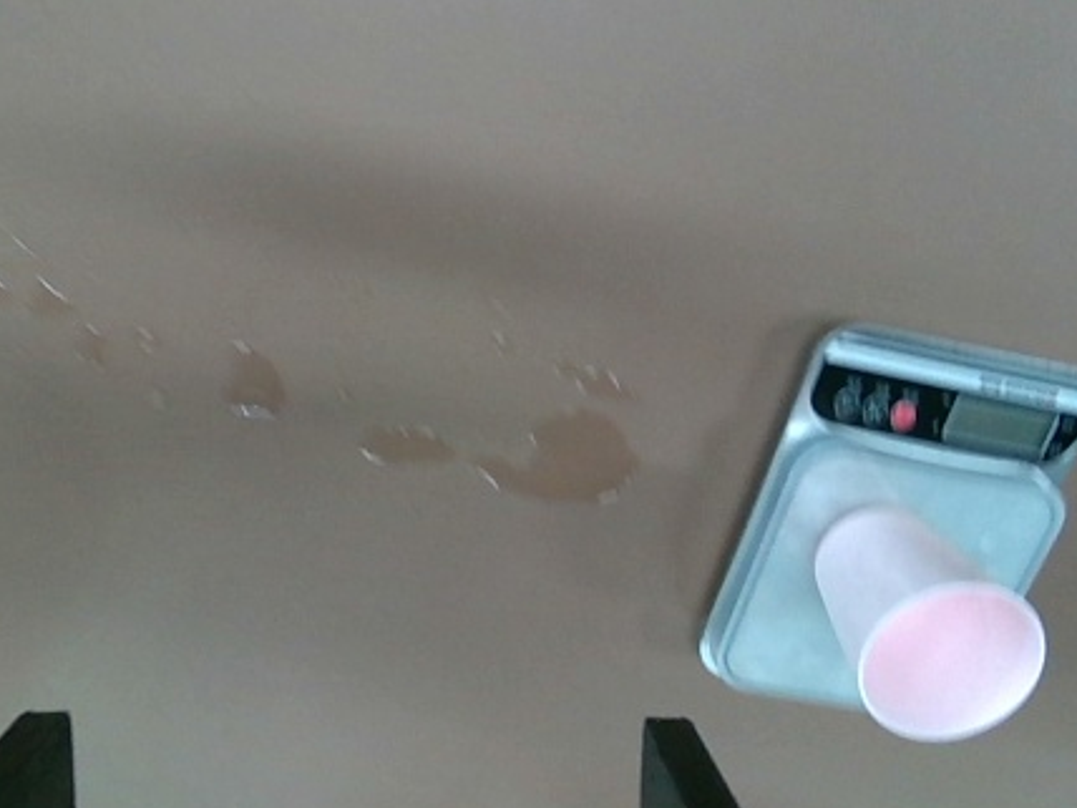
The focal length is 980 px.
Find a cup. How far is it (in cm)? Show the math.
Pixel: (944, 648)
Endpoints: (860, 699), (969, 560)
Size in the image = sqrt((969 - 860)^2 + (699 - 560)^2) = 177 px
True size: about 7.4 cm
Distance from the camera = focal length * true size / size in the image = 980 * 7.4 / 177 = 41.0 cm
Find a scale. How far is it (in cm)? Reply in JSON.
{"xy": [937, 429], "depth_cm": 46.9}
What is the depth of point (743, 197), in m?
0.442
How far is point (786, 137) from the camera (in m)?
0.431
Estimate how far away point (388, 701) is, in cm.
54.9
